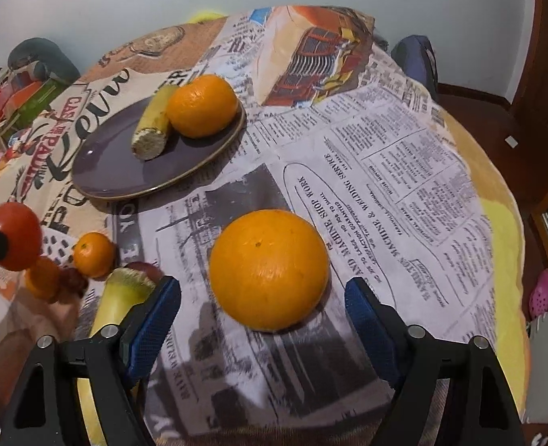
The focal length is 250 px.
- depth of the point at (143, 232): 0.171 m
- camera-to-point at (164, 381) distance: 0.113 m
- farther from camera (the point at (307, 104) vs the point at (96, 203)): the point at (307, 104)
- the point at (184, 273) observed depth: 0.154 m
